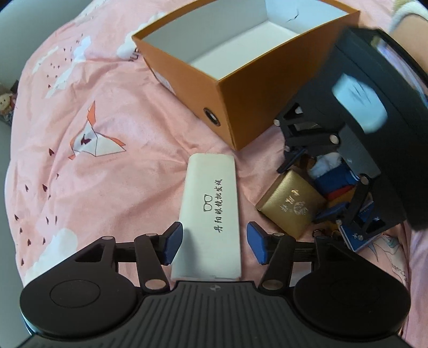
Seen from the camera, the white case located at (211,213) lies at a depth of 18.9 cm.
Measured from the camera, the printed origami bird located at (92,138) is 25.3 cm away.
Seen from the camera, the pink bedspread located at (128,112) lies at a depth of 25.9 cm.
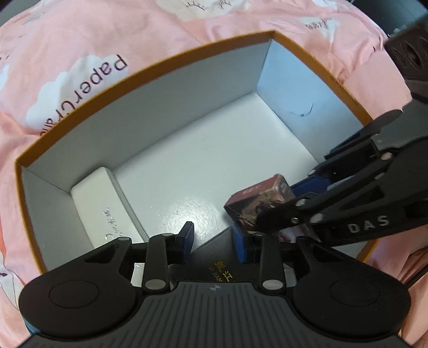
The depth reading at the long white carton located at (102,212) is 17.1 cm.
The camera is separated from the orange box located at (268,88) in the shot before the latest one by 17.8 cm.
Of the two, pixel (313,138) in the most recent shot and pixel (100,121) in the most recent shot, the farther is pixel (313,138) in the most recent shot.
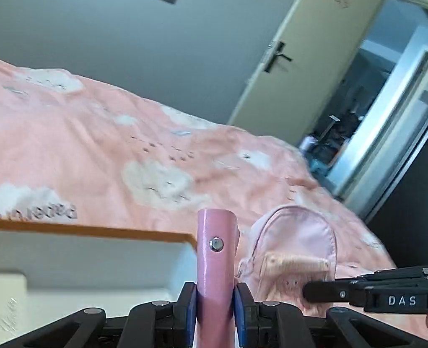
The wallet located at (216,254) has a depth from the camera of 12.5 cm.
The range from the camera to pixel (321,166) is 356.1 cm.
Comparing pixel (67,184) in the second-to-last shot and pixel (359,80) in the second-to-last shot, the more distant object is pixel (359,80) in the second-to-last shot.
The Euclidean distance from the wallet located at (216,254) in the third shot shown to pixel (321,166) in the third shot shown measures 366.6 cm.
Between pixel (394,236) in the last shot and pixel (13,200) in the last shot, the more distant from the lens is pixel (394,236) in the last shot.
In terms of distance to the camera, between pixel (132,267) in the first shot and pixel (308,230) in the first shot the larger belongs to pixel (308,230) in the first shot.
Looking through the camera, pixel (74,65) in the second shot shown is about 16.8 cm away.
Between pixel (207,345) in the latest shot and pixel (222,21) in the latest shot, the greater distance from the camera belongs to pixel (222,21) in the latest shot.
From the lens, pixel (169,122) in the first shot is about 26.7 cm away.
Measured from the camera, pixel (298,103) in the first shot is 11.8 cm away.
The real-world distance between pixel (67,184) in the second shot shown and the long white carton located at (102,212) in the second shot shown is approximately 4.8 cm.
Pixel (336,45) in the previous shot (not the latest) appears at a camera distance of 27.0 cm.
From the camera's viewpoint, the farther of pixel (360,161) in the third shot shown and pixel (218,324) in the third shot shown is pixel (360,161) in the third shot shown.
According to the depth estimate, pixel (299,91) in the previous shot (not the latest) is 19.6 cm from the camera.
